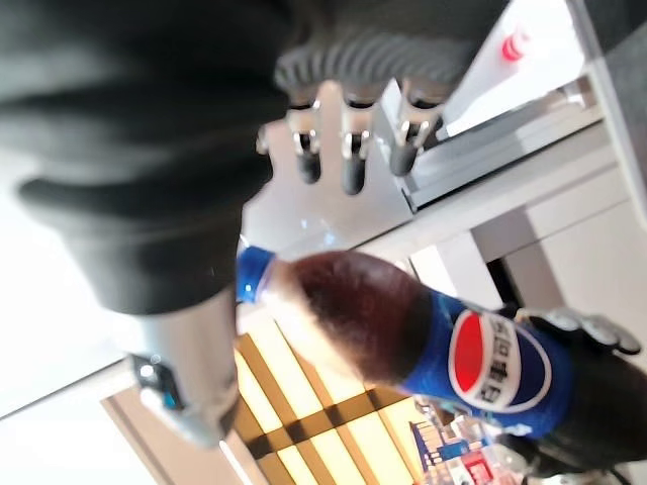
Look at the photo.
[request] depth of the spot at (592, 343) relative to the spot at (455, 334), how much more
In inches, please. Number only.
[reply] 1.0
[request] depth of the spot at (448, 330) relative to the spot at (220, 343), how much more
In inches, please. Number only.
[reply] 2.3
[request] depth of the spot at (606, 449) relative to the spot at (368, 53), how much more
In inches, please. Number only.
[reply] 3.0
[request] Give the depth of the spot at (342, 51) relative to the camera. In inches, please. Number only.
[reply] 2.8
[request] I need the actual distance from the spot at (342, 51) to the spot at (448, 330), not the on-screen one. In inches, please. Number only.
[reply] 4.6
